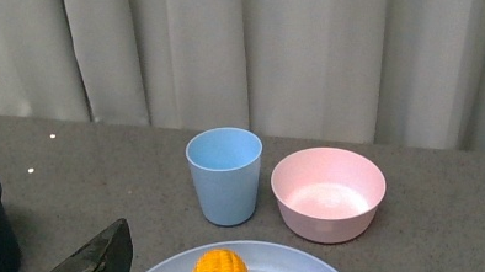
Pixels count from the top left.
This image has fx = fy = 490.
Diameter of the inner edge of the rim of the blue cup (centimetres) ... 6.9
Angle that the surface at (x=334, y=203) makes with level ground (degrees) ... 5
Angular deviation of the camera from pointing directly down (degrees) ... 58
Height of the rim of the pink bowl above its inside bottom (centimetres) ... 4.2
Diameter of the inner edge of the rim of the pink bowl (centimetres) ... 11.0
